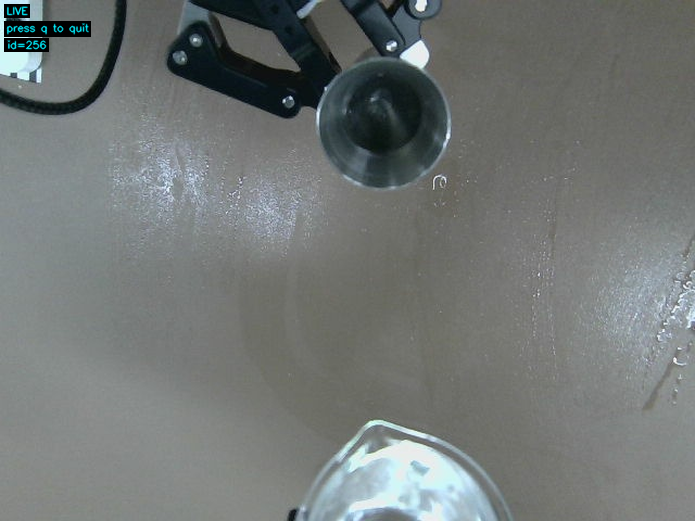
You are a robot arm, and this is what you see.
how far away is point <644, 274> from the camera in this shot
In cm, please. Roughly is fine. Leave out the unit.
37
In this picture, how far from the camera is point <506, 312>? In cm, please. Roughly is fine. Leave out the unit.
40
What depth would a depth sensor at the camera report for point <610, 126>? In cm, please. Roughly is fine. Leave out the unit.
35
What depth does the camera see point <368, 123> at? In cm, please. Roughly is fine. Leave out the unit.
20
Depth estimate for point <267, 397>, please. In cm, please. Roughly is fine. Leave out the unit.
48
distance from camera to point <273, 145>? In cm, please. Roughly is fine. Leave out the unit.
41
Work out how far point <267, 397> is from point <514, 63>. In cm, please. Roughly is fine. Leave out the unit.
35
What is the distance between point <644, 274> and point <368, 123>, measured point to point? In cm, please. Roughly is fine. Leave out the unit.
28
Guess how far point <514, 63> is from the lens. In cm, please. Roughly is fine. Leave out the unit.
35
